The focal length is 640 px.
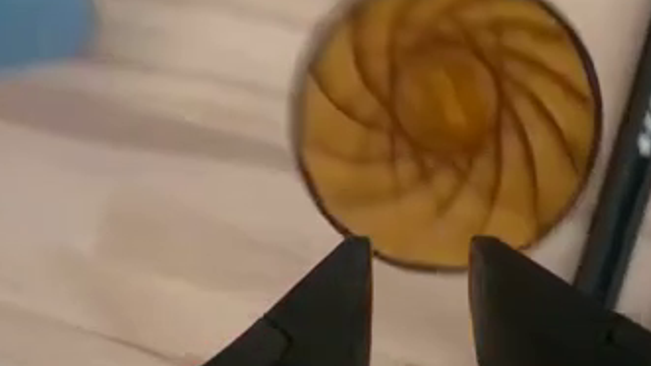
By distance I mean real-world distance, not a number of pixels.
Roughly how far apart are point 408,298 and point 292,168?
0.097 meters

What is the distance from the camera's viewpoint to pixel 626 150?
31.6 centimetres

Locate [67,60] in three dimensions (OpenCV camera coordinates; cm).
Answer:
(-14.6, -7.1, 37.3)

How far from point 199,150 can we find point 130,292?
96 millimetres

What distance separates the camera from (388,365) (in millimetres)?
369

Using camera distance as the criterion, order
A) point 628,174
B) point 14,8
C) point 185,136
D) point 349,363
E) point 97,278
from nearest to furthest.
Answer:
1. point 349,363
2. point 14,8
3. point 628,174
4. point 185,136
5. point 97,278

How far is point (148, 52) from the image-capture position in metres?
0.364

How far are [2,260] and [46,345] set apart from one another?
0.058 meters

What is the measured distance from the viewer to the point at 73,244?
1.288ft

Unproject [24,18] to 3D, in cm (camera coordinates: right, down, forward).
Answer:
(-13.5, -7.4, 29.3)

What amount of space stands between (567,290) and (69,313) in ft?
1.224

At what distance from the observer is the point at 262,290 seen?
37.5 centimetres

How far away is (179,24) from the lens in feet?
1.176

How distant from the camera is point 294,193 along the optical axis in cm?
36.2

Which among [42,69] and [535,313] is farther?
[42,69]

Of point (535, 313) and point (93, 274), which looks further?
point (93, 274)

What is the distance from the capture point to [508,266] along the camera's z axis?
93mm

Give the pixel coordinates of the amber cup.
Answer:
(449, 117)
